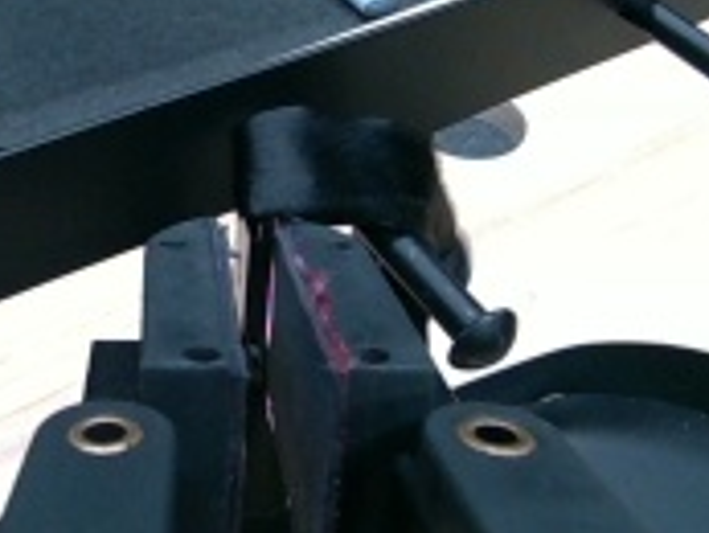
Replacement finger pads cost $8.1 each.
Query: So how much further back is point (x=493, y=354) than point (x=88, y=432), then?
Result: Approximately 2.2 cm.
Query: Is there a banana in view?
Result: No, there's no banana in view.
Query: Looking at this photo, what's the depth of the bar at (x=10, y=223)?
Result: Approximately 10.2 cm.
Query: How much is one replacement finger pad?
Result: One replacement finger pad is $8.1.
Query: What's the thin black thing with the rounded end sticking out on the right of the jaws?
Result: It's a black rod or pin with a rounded knob on its end.
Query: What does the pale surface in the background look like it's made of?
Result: Light-coloured wood
